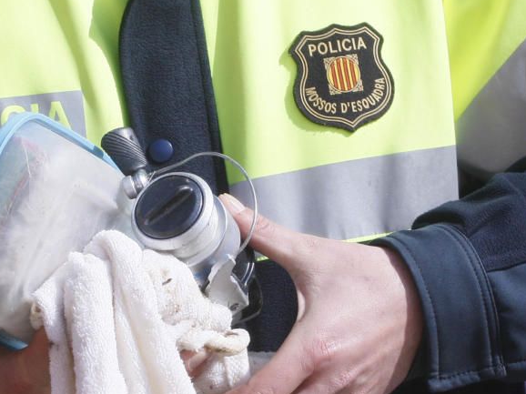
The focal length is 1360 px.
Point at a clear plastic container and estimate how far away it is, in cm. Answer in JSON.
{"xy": [25, 224], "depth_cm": 88.2}
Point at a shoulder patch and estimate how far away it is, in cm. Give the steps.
Pixel: (341, 75)
Opposite edges: (322, 29), (362, 124)
Apparent size = √((362 − 322)² + (124 − 29)²) = 103 px
Physical size ≈ 8.1 cm
Depth = focal length × physical size ÷ apparent size = 1360 × 8.1 ÷ 103 = 107.0 cm
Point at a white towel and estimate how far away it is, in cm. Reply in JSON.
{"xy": [122, 392], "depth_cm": 87.4}
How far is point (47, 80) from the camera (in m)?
1.075
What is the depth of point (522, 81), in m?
1.086
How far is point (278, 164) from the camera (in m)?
1.064
